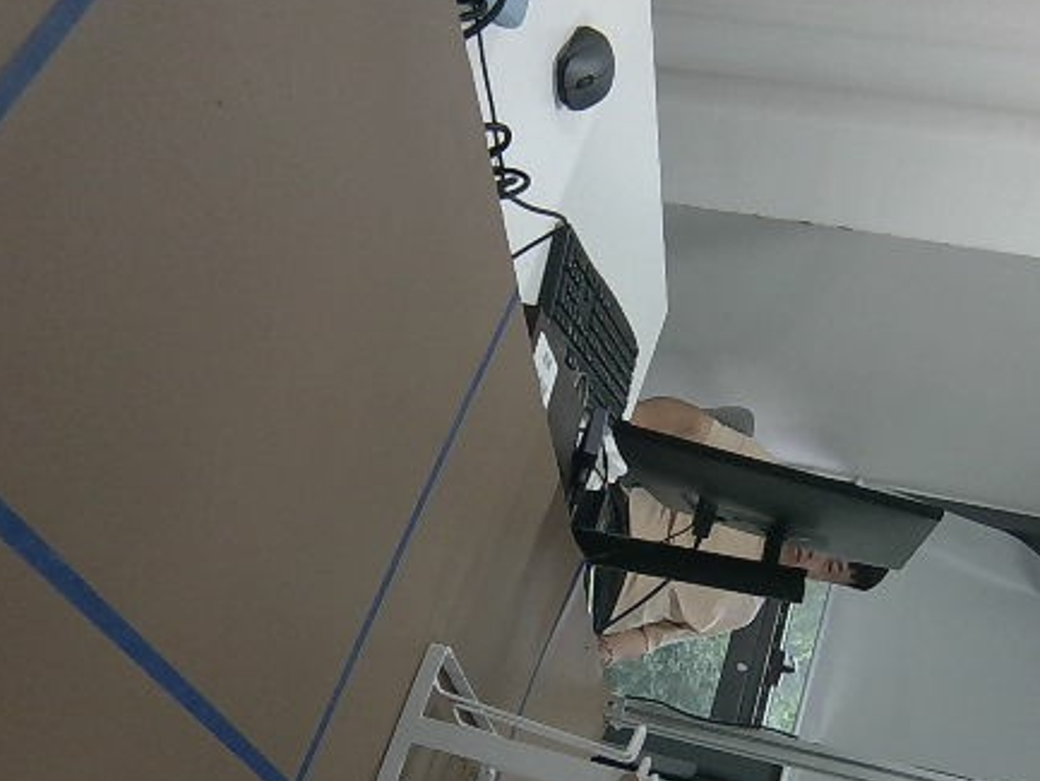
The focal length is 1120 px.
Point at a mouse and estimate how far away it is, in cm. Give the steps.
Pixel: (584, 63)
Opposite edges: (584, 27), (584, 106)
Size in pixels = 106 - 27 = 79 px
Actual size ~ 7.5 cm
Distance = focal length * actual size / size in pixels = 1120 * 7.5 / 79 = 106.3 cm
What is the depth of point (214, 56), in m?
0.432
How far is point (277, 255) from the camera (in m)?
0.504
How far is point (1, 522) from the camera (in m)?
0.375
